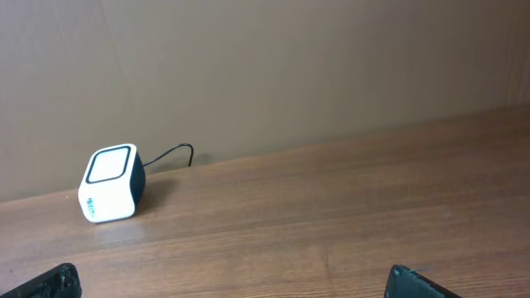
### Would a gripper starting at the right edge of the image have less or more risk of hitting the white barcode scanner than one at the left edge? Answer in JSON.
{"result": "less"}

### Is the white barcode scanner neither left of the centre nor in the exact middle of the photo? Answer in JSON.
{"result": "no"}

